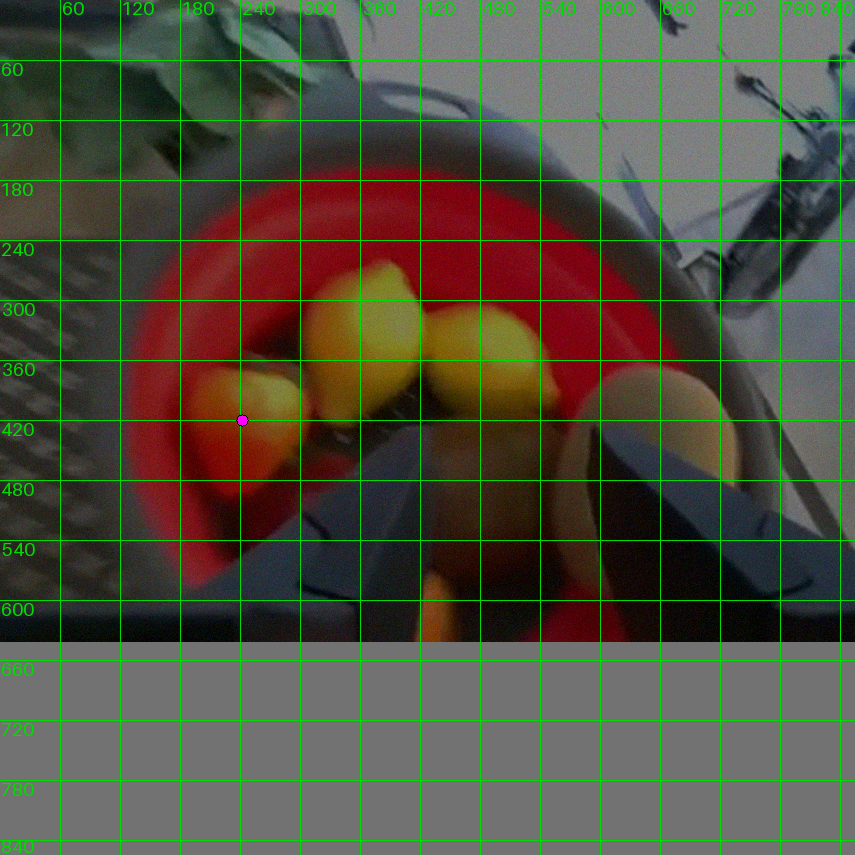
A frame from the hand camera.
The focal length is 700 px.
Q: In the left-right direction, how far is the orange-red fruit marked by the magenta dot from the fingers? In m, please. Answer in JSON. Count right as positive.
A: {"right_m": -0.070}
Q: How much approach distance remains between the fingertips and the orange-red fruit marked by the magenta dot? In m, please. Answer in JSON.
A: {"answer_m": 0.078}
